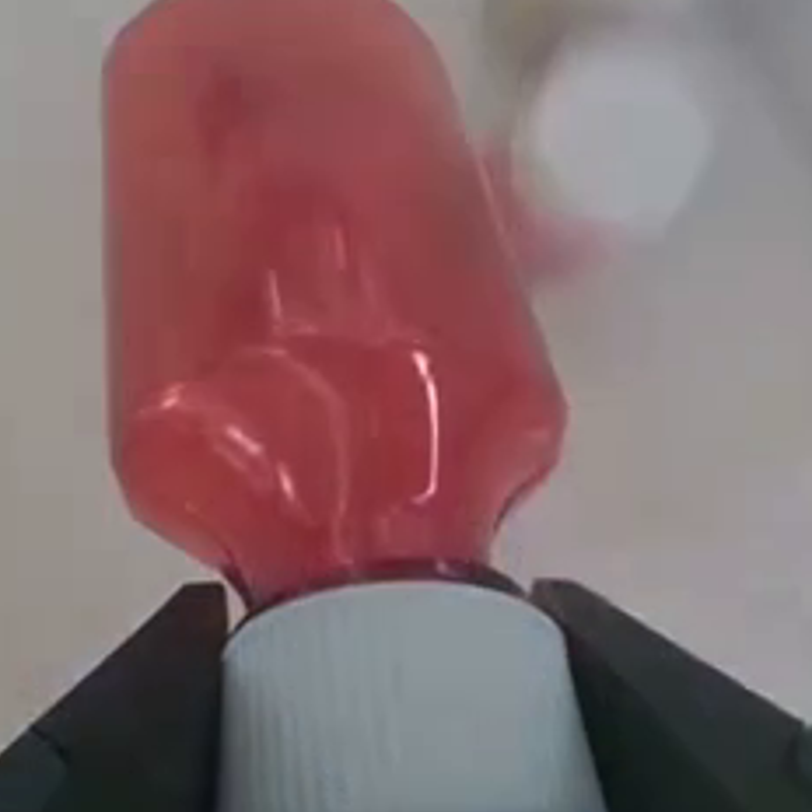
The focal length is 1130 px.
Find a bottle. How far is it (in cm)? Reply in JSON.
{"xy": [337, 411], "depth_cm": 9.3}
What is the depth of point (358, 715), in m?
0.077
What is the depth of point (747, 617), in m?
0.304
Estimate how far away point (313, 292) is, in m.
0.098
